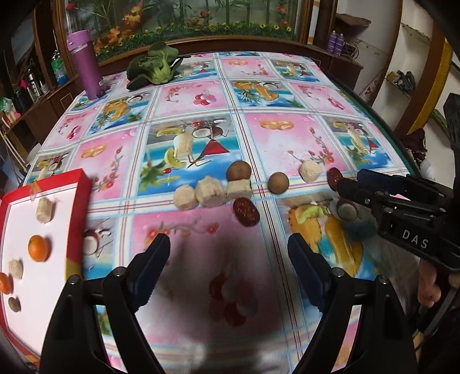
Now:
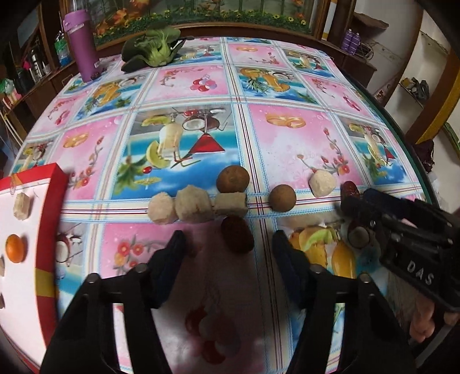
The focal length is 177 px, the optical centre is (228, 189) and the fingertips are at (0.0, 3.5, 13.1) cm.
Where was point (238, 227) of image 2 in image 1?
[246, 206]
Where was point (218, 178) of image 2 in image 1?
[228, 171]
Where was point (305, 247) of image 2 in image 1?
[301, 220]
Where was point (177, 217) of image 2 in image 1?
[198, 202]
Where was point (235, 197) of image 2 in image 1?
[242, 183]
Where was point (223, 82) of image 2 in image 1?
[221, 96]
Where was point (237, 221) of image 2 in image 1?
[245, 201]
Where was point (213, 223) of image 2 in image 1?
[226, 205]
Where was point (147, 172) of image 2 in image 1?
[167, 172]
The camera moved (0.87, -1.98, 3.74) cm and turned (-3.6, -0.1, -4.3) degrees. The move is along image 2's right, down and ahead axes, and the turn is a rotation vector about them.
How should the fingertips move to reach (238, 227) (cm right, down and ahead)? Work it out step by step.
In image 1: (246, 206)
Lens distortion: small
Without the rotation = (246, 206) rotated by (3.6, 0.1, 4.3) degrees = (245, 196)
Shift in y = 196 - 227 = -31 px
Pixels from centre = 196 - 189 = 7 px
Depth = (focal length * move down - pixels from centre * move ahead) / shift = (177 * (-1.98) - 7 * 3.74) / (-31) = (-350.46 - 26.18) / (-31) = -376.64 / (-31) = 12.1 cm
Right of the camera = (x - centre x) * depth / focal length = (238 - 228) * 12.1 / 177 = 0.7 cm
Down from the camera = (y - centre y) * depth / focal length = (227 - 189) * 12.1 / 177 = 2.6 cm
Offset = (right, down, depth) - fingertips = (0.7, 2.6, 12.1) - (0.0, 3.5, 13.1) = (0.7, -0.9, -1.0) cm
Between the fingers? maybe
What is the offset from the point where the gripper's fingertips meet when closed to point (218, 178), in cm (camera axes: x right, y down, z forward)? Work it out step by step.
In image 1: (228, 171)
Lens distortion: small
Without the rotation = (228, 171) rotated by (3.6, 0.1, 4.3) degrees = (230, 160)
Shift in y = 160 - 178 = -18 px
Pixels from centre = 160 - 189 = -29 px
Depth = (focal length * move down - pixels from centre * move ahead) / shift = (177 * (-1.98) - (-29) * 3.74) / (-18) = (-350.46 - (-108.46)) / (-18) = -242 / (-18) = 13.4 cm
Right of the camera = (x - centre x) * depth / focal length = (218 - 228) * 13.4 / 177 = -0.8 cm
Down from the camera = (y - centre y) * depth / focal length = (178 - 189) * 13.4 / 177 = -0.8 cm
Offset = (right, down, depth) - fingertips = (-0.8, -0.8, 13.4) - (0.0, 3.5, 13.1) = (-0.8, -4.3, 0.3) cm
Between the fingers? no
